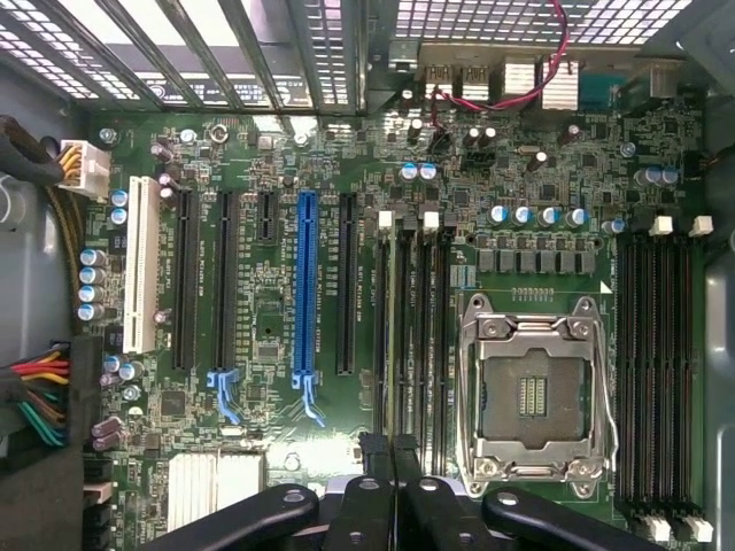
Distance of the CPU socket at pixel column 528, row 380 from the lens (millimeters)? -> 228
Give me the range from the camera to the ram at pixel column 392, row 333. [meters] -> 0.220
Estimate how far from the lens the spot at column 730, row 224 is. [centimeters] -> 22.0
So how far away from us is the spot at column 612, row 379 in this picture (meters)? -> 0.230
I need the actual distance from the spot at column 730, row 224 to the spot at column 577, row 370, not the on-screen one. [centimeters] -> 10.3
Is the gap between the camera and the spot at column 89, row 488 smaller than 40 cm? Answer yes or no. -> Yes
